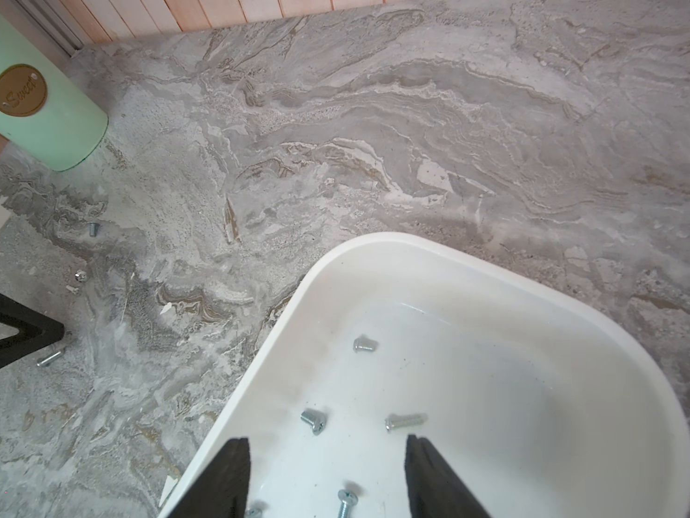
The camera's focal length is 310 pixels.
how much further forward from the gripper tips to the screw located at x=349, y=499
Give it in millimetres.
The approach depth from the fingertips to the screw located at x=349, y=499 is about 48 millimetres.
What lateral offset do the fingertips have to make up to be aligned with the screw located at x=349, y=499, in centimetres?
The left-right offset of the screw located at x=349, y=499 with respect to the end effector is 1 centimetre to the right.
